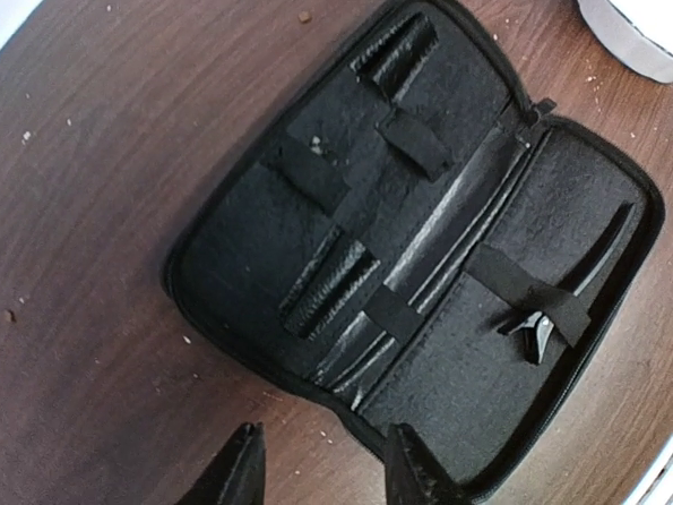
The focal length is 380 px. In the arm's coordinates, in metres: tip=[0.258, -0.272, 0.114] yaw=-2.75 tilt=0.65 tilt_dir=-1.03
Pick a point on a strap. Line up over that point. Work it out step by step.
Strap: pixel (510, 283)
Where the gripper would land: (346, 386)
Offset right in the image ≈ 0.088 m
Offset up in the image ≈ 0.050 m
Image right, in the arm's axes = (cos(yaw), sin(yaw)) = (cos(-2.75), sin(-2.75)) = (-0.924, -0.382)
Image up, in the arm's axes = (-sin(yaw), cos(yaw)) = (0.382, -0.924)
Move = offset right × image right + offset up × image up = 0.088 × (-0.924, -0.382) + 0.050 × (0.382, -0.924) = (-0.062, -0.080) m
Goal = tip + move = (0.258, -0.272) + (-0.062, -0.080) = (0.196, -0.352) m
Length of the move = √((-0.062)² + (-0.080)²) = 0.101 m
Lined up before moving (within 0.02 m)? 0.101 ≥ 0.02, so no
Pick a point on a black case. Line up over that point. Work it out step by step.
Black case: pixel (410, 198)
Where the gripper would land: (346, 386)
Offset right in the image ≈ 0.034 m
Offset up in the image ≈ 0.094 m
Image right, in the arm's axes = (cos(yaw), sin(yaw)) = (cos(-2.75), sin(-2.75)) = (-0.924, -0.382)
Image up, in the arm's axes = (-sin(yaw), cos(yaw)) = (0.382, -0.924)
Move = offset right × image right + offset up × image up = 0.034 × (-0.924, -0.382) + 0.094 × (0.382, -0.924) = (0.004, -0.100) m
Goal = tip + move = (0.258, -0.272) + (0.004, -0.100) = (0.262, -0.372) m
Length of the move = √(0.004² + (-0.100)²) = 0.100 m
Lined up before moving (within 0.02 m)? 0.100 ≥ 0.02, so no
